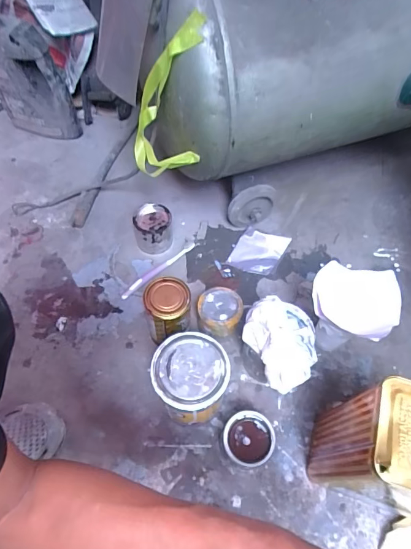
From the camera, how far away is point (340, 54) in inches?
20.13

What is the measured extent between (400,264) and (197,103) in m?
0.545

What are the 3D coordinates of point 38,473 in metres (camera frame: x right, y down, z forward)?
(-0.135, 0.161, 0.311)

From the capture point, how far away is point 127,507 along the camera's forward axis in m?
0.293

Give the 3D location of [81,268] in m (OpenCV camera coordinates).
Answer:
(-0.248, -0.013, 0.766)

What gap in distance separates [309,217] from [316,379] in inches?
14.39

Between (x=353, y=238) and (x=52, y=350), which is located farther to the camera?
(x=353, y=238)

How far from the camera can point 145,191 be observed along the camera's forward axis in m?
0.875

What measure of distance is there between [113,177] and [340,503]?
0.753m

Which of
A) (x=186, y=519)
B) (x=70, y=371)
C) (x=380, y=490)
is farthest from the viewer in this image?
(x=70, y=371)

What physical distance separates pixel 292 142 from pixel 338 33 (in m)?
0.149

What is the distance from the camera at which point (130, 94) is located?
0.576m

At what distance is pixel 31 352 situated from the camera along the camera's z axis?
0.675m

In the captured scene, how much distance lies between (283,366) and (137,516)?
0.297 metres

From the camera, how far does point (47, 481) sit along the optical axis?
0.307 m

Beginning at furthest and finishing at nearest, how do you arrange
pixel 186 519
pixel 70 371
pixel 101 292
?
pixel 101 292 → pixel 70 371 → pixel 186 519

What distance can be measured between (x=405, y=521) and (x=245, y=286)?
440mm

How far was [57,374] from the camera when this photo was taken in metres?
0.654

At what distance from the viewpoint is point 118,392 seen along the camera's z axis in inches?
25.26

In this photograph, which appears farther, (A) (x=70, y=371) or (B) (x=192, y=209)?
(B) (x=192, y=209)

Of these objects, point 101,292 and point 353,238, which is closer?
point 101,292

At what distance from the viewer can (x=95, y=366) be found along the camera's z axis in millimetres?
664

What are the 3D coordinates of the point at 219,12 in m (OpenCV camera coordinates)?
(0.017, -0.317, 0.464)
